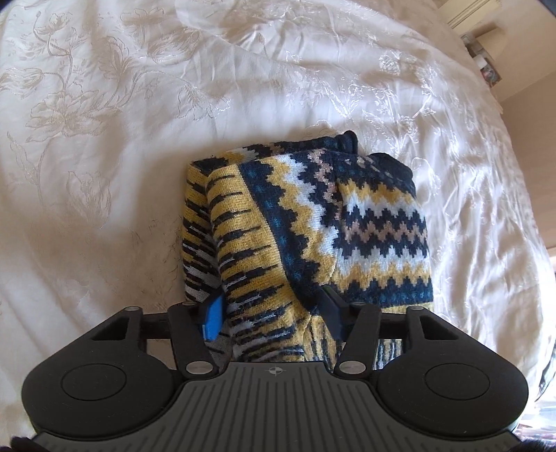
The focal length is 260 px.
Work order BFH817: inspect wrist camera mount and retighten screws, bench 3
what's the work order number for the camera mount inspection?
BFH817
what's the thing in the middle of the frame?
It's a bundled-up piece of knitted fabric, probably a garment.
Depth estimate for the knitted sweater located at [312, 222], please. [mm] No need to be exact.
Approximately 156 mm
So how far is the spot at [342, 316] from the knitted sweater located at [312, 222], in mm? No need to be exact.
Approximately 71 mm
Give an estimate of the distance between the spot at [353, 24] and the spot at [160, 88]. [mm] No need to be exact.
Approximately 400 mm
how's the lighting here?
bright, with some shadows
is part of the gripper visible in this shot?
Yes, its black jaws show along the bottom edge.
